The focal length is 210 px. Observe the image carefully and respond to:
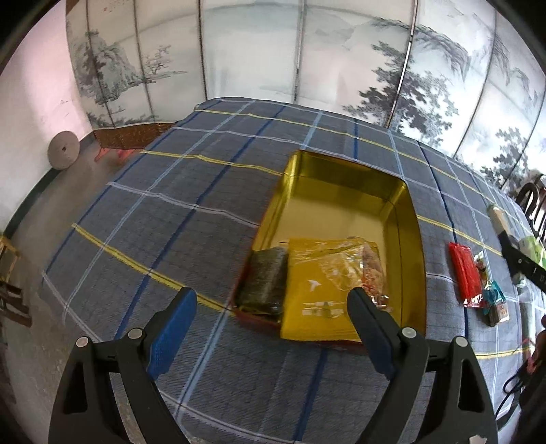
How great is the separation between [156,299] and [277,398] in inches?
6.18

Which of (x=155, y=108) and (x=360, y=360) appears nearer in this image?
(x=360, y=360)

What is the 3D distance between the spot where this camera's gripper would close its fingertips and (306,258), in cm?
5.7

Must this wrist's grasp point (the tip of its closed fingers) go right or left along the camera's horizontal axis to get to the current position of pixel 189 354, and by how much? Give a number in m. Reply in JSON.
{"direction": "left", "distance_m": 0.077}

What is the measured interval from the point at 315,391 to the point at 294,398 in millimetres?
20

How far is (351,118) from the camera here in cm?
51.1

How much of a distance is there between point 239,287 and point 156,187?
9.46 inches

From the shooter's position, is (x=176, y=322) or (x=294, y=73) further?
(x=294, y=73)

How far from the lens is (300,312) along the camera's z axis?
0.478 ft

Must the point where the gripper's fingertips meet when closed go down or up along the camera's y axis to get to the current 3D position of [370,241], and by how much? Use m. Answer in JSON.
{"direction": "up", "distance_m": 0.022}

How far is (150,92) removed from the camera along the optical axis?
986 millimetres

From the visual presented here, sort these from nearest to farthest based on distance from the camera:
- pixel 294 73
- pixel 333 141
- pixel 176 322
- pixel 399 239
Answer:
pixel 176 322 < pixel 399 239 < pixel 333 141 < pixel 294 73

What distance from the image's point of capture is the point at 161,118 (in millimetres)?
1155

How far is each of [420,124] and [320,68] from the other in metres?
0.573

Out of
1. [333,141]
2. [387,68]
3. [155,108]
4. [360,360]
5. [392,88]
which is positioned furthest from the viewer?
[155,108]

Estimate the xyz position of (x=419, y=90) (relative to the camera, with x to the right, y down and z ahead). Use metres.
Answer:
(0.687, -0.660, 0.630)

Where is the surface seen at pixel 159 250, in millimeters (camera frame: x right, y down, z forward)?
(-138, 23, 231)

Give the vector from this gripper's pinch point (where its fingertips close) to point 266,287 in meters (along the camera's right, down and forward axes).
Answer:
(-0.005, 0.010, 0.039)

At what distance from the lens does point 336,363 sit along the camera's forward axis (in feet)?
0.540

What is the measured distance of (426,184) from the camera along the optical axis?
1.135 feet

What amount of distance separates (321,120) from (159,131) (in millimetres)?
1312

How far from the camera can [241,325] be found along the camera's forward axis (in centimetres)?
18.6

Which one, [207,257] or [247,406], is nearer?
[247,406]

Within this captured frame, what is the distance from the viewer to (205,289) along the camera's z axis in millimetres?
206

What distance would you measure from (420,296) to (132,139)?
1939 mm

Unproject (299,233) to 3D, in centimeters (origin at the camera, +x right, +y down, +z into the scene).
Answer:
(3.3, 0.2, 25.6)

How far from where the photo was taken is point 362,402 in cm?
13.7
